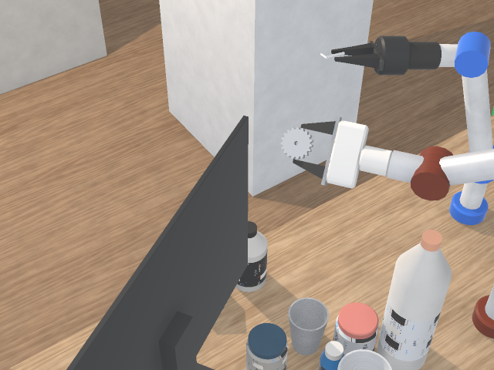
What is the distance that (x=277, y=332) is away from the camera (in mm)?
1230

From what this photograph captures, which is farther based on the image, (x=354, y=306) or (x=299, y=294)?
(x=299, y=294)

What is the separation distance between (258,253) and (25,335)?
1117 millimetres

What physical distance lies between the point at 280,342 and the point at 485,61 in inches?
23.48

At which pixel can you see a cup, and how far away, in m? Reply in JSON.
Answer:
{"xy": [307, 318], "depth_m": 1.331}

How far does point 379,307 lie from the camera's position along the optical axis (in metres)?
1.40

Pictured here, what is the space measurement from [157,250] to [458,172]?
506mm

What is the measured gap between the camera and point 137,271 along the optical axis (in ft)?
2.92

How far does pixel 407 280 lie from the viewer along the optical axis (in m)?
1.14

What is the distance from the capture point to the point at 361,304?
50.25 inches

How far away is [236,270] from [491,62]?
7.458 ft

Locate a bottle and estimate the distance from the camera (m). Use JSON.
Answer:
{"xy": [331, 356], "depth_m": 1.218}

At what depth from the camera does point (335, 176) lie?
4.018 feet

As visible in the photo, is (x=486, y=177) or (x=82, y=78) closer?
(x=486, y=177)

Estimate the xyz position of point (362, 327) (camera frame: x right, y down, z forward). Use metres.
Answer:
(0.193, 0.240, 1.241)

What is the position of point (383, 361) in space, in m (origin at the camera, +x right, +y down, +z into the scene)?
(0.222, 0.289, 1.209)

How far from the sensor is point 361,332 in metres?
1.24

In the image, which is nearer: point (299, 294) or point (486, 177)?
point (486, 177)

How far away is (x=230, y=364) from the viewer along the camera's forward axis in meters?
1.31
